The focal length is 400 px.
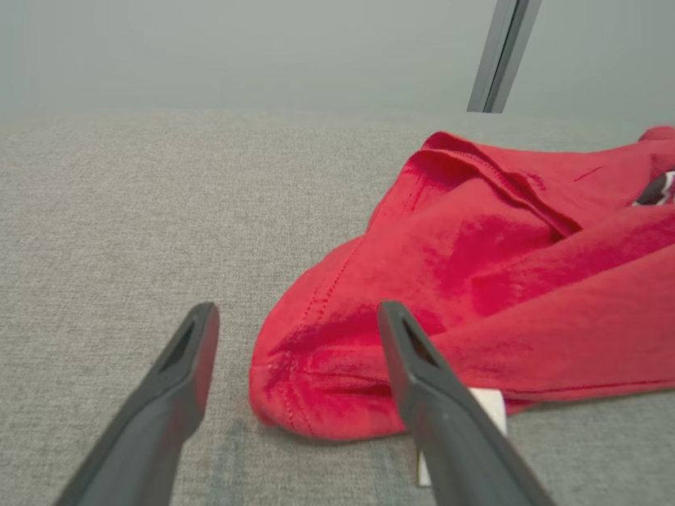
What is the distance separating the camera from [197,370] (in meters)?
0.08

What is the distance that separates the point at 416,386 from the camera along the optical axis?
0.08m

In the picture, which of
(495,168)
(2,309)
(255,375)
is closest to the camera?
(255,375)

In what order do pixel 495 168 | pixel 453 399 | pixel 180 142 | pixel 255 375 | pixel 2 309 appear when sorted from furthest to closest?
1. pixel 180 142
2. pixel 495 168
3. pixel 2 309
4. pixel 255 375
5. pixel 453 399

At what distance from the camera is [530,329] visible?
0.13m

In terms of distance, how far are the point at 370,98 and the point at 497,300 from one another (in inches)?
19.69

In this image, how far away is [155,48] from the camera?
0.52 meters

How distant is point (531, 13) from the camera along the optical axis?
1.802 feet

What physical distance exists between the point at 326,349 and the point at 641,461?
11.0 cm

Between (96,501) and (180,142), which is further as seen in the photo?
(180,142)

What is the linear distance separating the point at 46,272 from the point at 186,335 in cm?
13.8

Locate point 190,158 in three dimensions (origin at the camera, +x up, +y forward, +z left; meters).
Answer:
(0.064, 0.268, 0.100)

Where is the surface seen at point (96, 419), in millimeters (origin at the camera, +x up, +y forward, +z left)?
(-57, 131, 83)

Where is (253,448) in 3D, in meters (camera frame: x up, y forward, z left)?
(-0.064, 0.129, 0.028)

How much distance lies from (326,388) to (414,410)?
52mm

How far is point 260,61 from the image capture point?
54.8cm

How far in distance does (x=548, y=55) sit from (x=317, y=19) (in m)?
0.34

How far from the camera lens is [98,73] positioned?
1.740 ft

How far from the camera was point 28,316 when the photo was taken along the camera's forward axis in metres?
0.16

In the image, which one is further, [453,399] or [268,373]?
[268,373]

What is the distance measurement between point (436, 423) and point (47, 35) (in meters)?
0.66

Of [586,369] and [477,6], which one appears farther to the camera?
[477,6]

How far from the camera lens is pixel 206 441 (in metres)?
0.13
